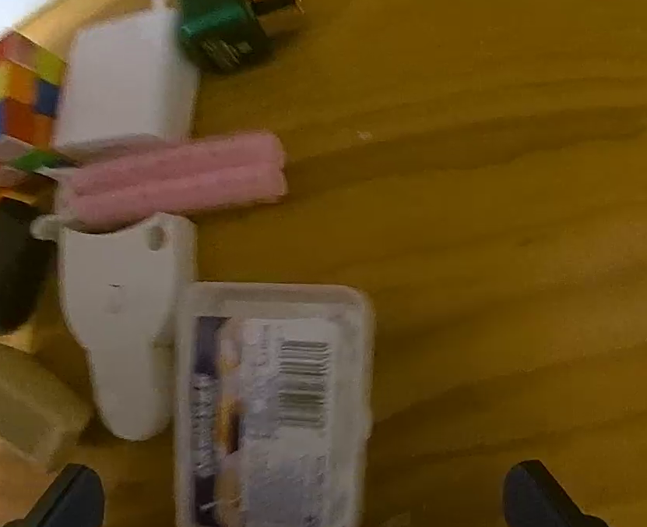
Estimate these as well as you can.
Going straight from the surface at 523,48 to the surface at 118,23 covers 15 centimeters.
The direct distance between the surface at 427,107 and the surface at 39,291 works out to 18 centimeters.
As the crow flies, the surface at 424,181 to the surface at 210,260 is 8 centimeters.
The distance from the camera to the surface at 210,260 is 17 centimeters.
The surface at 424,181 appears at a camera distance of 16 centimeters.
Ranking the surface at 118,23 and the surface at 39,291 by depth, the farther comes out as the surface at 39,291.
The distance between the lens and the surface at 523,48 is 16 centimeters.
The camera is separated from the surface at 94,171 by 17 centimeters.
